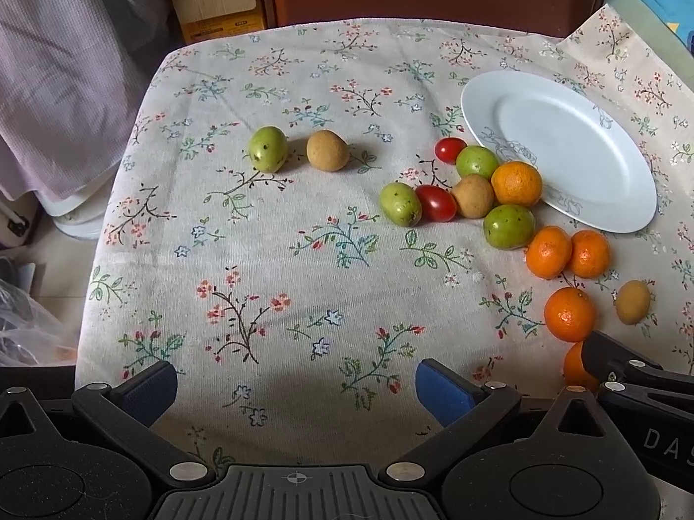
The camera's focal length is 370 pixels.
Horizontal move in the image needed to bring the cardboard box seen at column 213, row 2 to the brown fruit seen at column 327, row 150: right.
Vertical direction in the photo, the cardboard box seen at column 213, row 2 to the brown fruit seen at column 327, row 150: down.
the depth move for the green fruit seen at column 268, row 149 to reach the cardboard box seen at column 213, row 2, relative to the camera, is farther
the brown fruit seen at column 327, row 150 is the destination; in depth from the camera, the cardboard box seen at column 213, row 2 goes closer
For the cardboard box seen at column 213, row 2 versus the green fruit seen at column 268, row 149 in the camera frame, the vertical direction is up.
